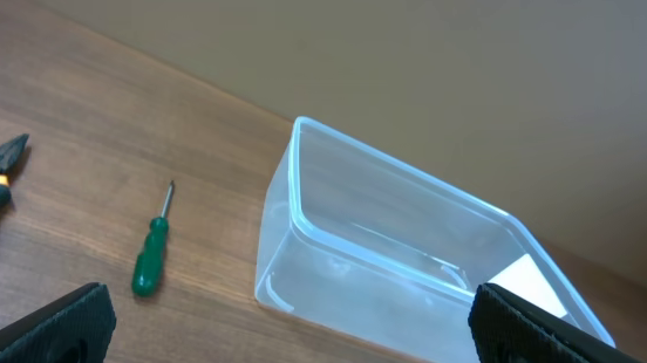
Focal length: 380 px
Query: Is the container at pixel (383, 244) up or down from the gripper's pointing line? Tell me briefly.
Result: Shift down.
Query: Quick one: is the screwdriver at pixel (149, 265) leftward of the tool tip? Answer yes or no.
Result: yes
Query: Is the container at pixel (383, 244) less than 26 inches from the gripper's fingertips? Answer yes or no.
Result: yes
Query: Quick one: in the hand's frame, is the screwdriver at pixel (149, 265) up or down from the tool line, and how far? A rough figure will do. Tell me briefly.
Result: Move 4 inches down.
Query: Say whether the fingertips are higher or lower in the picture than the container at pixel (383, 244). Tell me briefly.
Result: In the picture, the fingertips appear lower than the container at pixel (383, 244).
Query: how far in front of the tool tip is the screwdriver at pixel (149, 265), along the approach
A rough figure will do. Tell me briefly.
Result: 6 inches.
